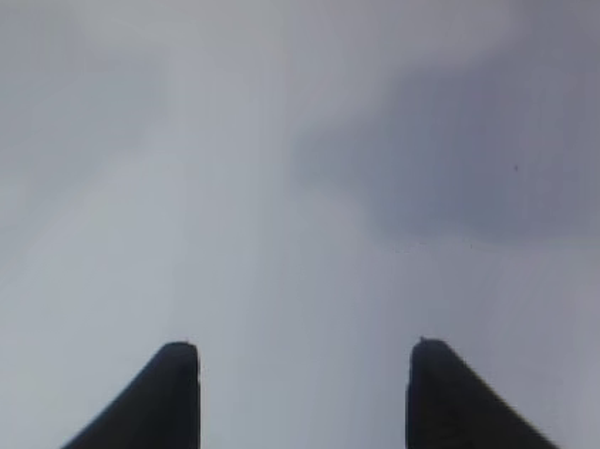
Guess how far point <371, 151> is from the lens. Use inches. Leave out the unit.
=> 10.6
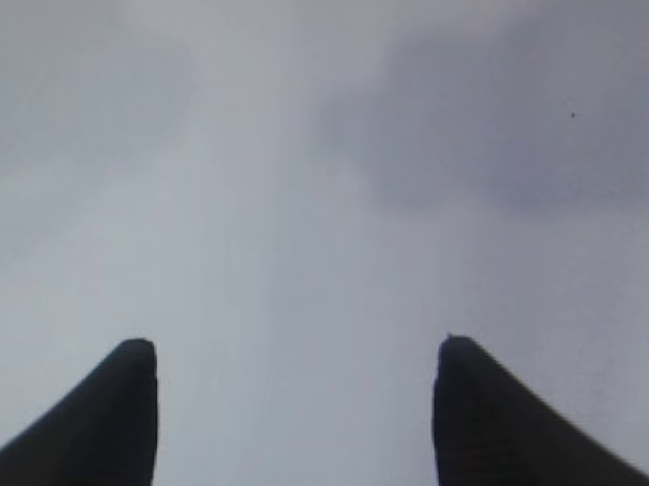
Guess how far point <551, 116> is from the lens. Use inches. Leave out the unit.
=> 10.4
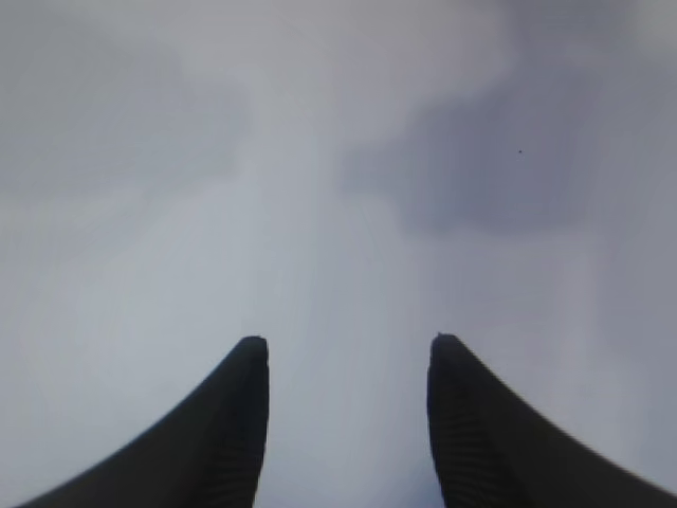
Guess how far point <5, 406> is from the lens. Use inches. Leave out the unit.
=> 10.2
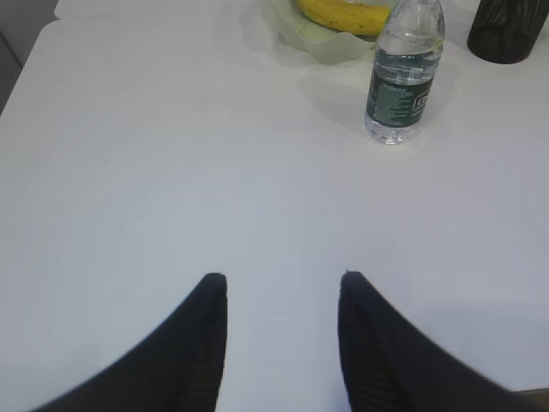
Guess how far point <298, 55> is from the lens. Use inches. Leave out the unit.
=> 23.1
